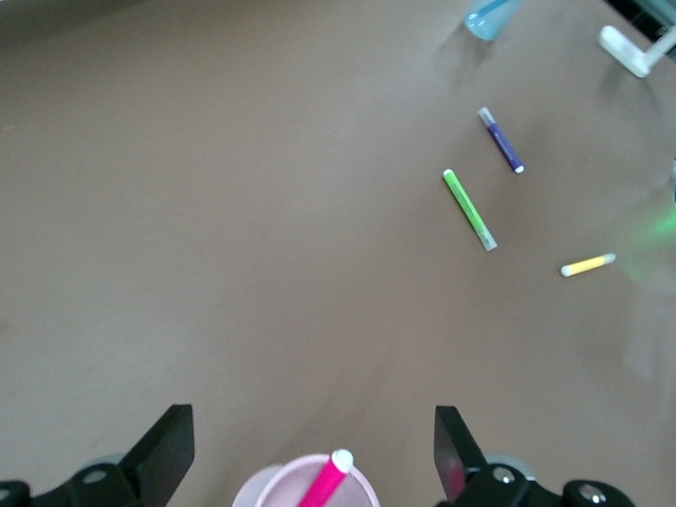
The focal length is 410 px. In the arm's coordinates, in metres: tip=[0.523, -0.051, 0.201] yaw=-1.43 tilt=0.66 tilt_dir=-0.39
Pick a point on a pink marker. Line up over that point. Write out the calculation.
Pink marker: at (334, 472)
Where the gripper would land: (238, 440)
Gap right in the picture: about 0.045 m
Gap up in the picture: about -0.024 m
Picture right, in the arm's axes = (cos(yaw), sin(yaw)) = (cos(-1.43), sin(-1.43)) = (0.140, -0.990)
Picture up, in the arm's axes = (-sin(yaw), cos(yaw)) = (0.990, 0.140)
Move = gap right * picture right + gap up * picture up = 0.045 * (0.140, -0.990) + (-0.024) * (0.990, 0.140) = (-0.017, -0.048) m
Goal = tip + move = (0.523, -0.051) + (-0.017, -0.048) = (0.506, -0.099) m
Length of the move = sqrt((-0.017)^2 + (-0.048)^2) = 0.051 m
Lined up to begin with (within 0.02 m)? 0.051 >= 0.02, so no
